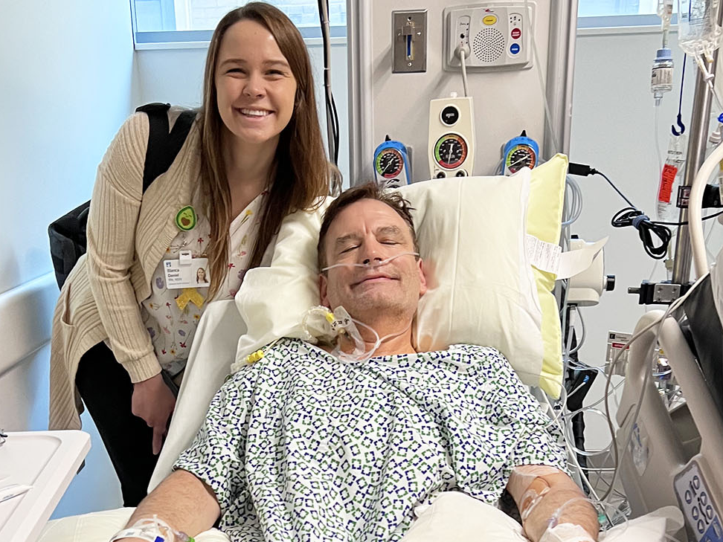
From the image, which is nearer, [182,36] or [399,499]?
[399,499]

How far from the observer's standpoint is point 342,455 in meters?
1.32

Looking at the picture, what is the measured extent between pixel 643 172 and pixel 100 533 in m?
2.26

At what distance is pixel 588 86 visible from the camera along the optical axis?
100 inches

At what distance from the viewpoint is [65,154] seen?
224cm

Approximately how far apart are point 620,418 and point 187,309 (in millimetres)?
1049

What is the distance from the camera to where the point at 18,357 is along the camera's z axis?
181 centimetres

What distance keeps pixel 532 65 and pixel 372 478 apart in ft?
4.21

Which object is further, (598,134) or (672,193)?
(598,134)

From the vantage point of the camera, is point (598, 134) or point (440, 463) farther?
point (598, 134)

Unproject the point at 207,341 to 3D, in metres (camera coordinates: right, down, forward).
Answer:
(-0.37, 0.17, 1.62)

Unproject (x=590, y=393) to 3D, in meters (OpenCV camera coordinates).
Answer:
(0.95, 0.51, 2.88)

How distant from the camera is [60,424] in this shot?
1.86m

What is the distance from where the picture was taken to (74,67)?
91.0 inches

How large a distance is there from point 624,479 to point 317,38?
6.61ft

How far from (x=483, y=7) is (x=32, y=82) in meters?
1.34

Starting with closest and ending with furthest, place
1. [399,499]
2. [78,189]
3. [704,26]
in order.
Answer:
[399,499], [704,26], [78,189]

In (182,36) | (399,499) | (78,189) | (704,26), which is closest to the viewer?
(399,499)

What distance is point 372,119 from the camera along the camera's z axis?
204 cm

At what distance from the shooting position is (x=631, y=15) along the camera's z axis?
99.2 inches

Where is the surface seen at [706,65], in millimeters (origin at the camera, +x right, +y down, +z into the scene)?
(843, -504, 1705)

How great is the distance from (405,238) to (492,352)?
1.13ft

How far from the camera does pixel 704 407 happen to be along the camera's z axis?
102 centimetres
